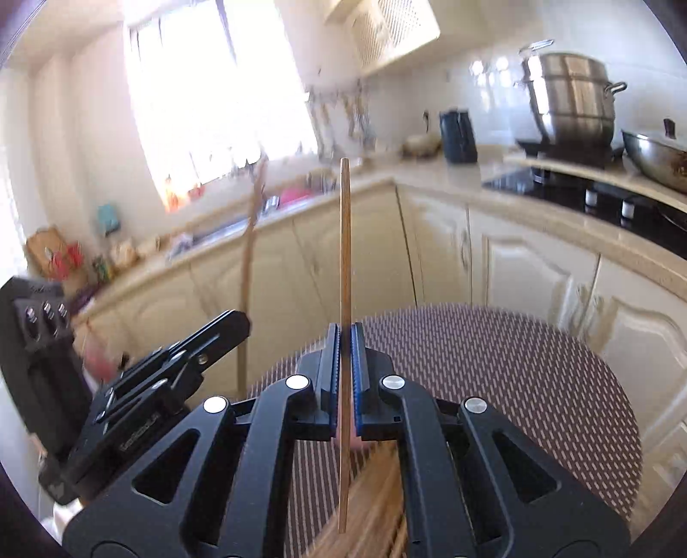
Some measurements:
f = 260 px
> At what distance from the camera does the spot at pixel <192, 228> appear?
131.7 centimetres
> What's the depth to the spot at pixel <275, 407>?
6.6 centimetres
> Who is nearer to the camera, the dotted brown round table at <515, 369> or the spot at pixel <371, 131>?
the dotted brown round table at <515, 369>
